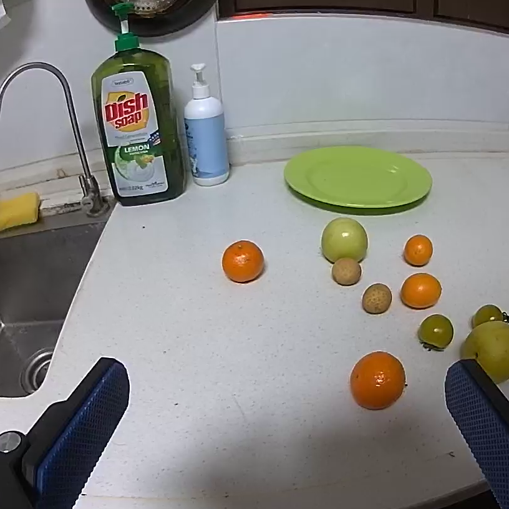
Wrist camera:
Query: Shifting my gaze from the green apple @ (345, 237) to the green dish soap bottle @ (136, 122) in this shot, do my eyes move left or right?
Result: left
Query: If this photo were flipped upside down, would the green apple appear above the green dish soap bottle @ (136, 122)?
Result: yes
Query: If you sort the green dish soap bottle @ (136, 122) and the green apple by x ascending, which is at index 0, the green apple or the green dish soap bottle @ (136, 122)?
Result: the green dish soap bottle
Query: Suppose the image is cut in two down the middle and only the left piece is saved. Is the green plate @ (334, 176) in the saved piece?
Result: no
